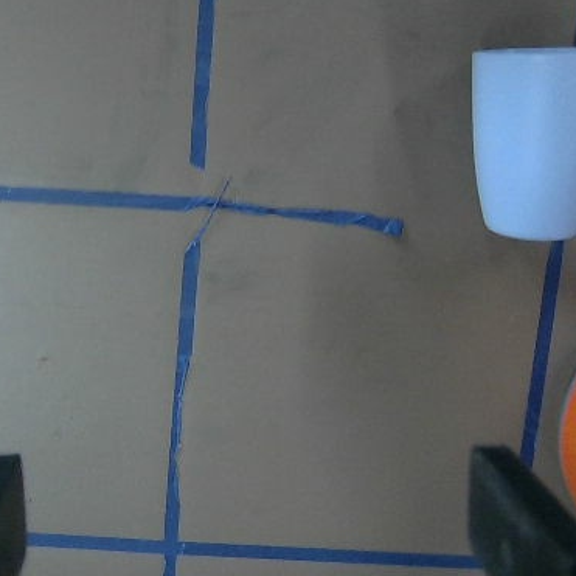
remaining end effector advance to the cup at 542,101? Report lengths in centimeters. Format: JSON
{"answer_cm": 24.3}
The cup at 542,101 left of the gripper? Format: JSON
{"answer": false}
